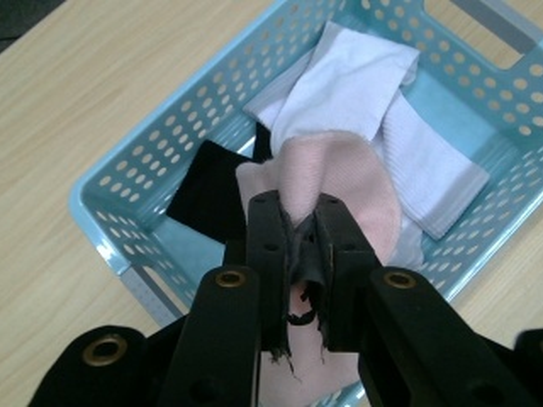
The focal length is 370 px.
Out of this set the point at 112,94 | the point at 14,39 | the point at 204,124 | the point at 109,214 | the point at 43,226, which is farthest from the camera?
the point at 14,39

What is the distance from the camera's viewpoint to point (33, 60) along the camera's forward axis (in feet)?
1.122

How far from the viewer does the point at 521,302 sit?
289 mm

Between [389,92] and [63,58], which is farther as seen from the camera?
[63,58]

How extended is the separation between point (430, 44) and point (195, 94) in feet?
0.625

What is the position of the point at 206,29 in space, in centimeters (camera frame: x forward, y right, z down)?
(34.2, -6.1, -16.3)

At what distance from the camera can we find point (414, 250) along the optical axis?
0.283 meters

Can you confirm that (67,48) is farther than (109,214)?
Yes

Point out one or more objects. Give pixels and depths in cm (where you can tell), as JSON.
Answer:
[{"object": "black sock", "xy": [211, 190], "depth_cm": 30.1}, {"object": "pink sock", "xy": [335, 180]}, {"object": "blue basket", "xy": [106, 226], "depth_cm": 23.3}, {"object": "white sock", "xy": [363, 89], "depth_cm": 29.2}]

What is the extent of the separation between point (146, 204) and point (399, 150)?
210 mm

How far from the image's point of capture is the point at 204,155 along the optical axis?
30.5 cm

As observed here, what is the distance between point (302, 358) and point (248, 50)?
21.9cm

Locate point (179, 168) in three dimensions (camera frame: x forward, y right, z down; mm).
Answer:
(309, -78, -29)

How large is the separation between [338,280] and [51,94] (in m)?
0.356

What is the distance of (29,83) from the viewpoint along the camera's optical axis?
0.338 m

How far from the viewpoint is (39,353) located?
0.962 feet

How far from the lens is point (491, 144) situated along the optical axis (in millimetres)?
310

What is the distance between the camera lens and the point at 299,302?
0.098 metres
